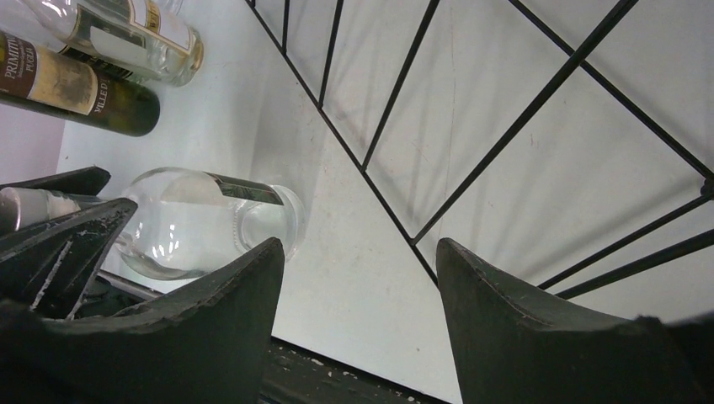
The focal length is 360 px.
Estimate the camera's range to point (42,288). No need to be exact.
8 inches
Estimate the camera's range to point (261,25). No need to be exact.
17 inches
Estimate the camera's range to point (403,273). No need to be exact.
13 inches
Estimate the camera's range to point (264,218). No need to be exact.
13 inches
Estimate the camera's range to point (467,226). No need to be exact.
12 inches
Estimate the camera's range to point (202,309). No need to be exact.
3 inches
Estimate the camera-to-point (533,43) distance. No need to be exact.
12 inches
